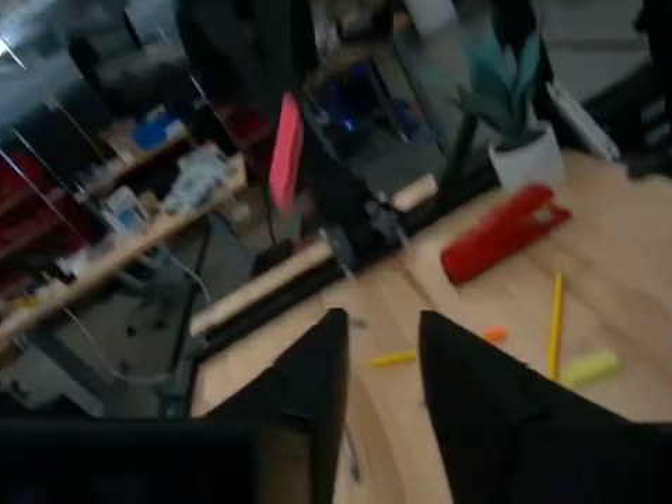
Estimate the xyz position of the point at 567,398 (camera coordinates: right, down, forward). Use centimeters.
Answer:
(3.3, 2.1, 6.3)

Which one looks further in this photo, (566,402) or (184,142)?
(184,142)

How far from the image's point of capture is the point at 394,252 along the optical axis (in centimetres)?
75.1

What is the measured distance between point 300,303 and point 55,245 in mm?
4286

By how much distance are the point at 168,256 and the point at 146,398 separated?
1.12 metres

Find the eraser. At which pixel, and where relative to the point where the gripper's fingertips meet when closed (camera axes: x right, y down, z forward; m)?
(286,147), offset (-0.036, -0.066, 0.093)

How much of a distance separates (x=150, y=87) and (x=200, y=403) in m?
0.54

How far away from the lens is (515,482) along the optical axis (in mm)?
60

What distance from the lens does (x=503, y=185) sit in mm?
702

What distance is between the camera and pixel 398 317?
609mm

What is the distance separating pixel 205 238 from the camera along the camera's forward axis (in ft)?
14.29

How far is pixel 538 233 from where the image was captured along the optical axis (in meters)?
0.58

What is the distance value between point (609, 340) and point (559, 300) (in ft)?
0.24

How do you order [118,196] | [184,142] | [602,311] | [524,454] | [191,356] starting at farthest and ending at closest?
[184,142]
[118,196]
[191,356]
[602,311]
[524,454]

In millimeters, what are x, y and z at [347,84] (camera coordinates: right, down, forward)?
(90, -1240, 3366)

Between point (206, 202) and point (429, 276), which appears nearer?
point (429, 276)

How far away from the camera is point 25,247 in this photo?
4178 millimetres

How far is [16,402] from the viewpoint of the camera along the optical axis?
1.94 m
